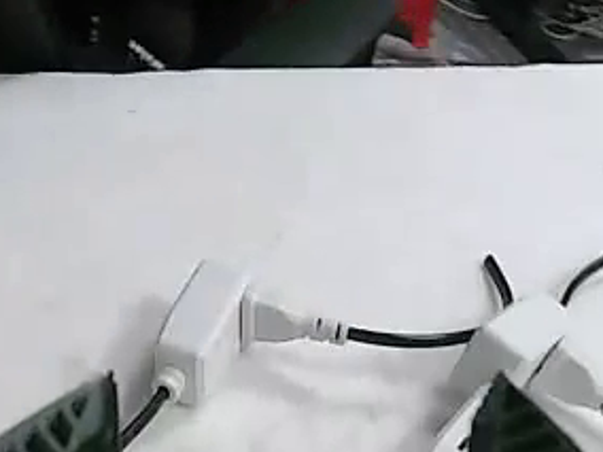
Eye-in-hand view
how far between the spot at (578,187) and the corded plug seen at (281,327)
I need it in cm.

approximately 20.0 centimeters

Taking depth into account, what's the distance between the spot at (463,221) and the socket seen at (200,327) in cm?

approximately 16.5 centimeters

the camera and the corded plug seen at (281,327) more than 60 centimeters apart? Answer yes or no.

no

